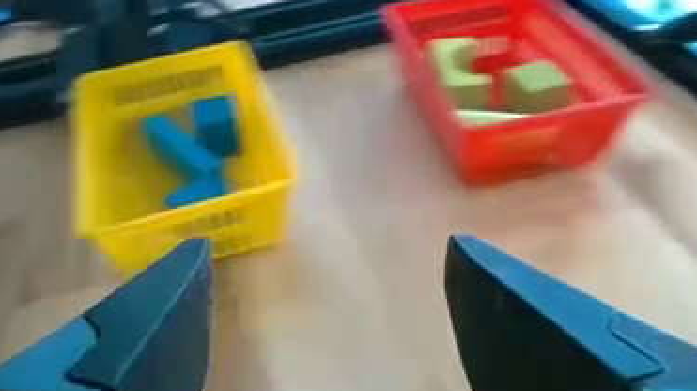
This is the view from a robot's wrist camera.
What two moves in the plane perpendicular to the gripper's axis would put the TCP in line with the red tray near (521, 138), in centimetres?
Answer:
12.7 centimetres right, 5.7 centimetres down
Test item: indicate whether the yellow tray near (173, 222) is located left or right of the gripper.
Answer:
left
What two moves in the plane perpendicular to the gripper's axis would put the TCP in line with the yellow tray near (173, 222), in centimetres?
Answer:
6.4 centimetres left, 8.5 centimetres down
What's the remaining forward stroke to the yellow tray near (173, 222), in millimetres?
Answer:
183 millimetres
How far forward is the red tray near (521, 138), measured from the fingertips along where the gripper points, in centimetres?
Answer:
23.4 centimetres
